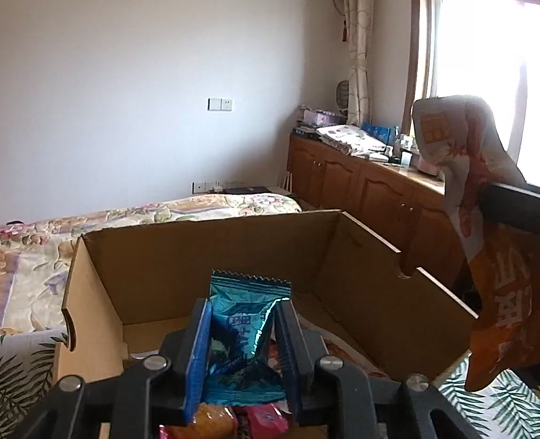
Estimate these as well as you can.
From the camera, how far is the teal snack packet at pixel (243, 335)?
Answer:
10 cm
From where the camera stands, is the floral bed at pixel (154, 211) or the open cardboard box at pixel (383, 260) closer?
Answer:
The open cardboard box
Which is the more distant of the surface at (306, 217) and the pink packet at pixel (264, 422)?
Answer:
The surface at (306, 217)
Estimate the real-world distance between the floral bed at pixel (154, 211) and the open cardboard box at pixel (383, 260).
Answer:
104 cm
What's the z-distance of the surface at (93, 391) from the camera?
Answer:
6 cm
What is the distance between the camera and the surface at (100, 108)?
Answer:
145 cm
How far does the surface at (222, 201) lie from the point of view of this shot?
Answer:
130 cm
Please verify whether the lens is less than 60 cm from the surface at (100, 263). True or false?
Answer:
True
